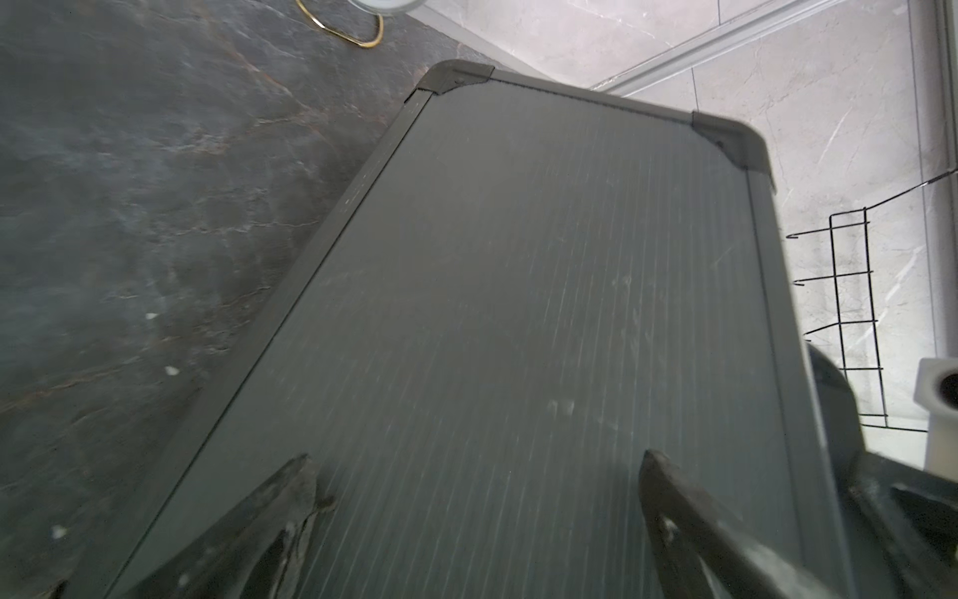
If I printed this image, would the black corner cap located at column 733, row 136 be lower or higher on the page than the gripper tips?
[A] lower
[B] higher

B

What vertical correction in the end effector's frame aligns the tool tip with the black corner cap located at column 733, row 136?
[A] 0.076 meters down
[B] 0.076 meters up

B

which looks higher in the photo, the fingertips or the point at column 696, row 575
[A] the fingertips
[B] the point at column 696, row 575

A

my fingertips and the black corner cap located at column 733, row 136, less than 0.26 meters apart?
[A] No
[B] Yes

B

